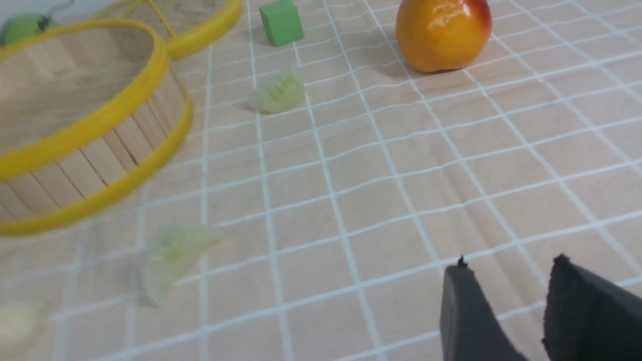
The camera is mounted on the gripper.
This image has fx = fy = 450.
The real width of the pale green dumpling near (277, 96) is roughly 3.4cm.
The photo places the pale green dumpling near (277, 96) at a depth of 40.6cm.
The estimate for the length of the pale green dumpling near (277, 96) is 5.2cm.
